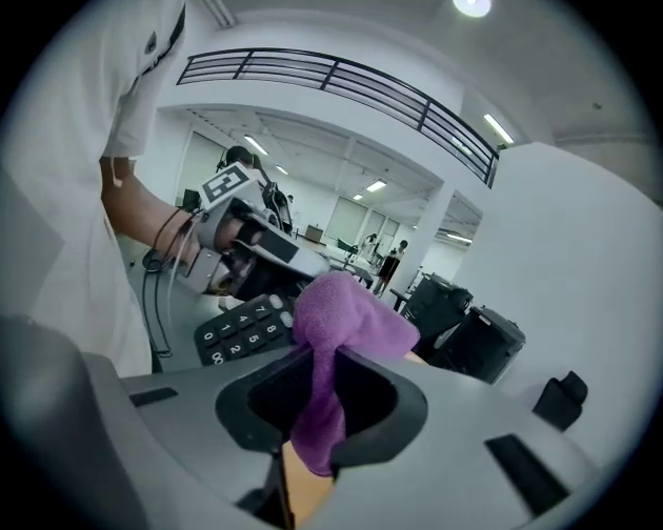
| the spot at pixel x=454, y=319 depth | 1017 mm |
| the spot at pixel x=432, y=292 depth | 1684 mm |
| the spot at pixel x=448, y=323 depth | 1021 mm |
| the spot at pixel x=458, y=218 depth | 3431 mm |
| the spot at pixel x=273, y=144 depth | 3306 mm |
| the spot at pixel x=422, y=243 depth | 2114 mm |
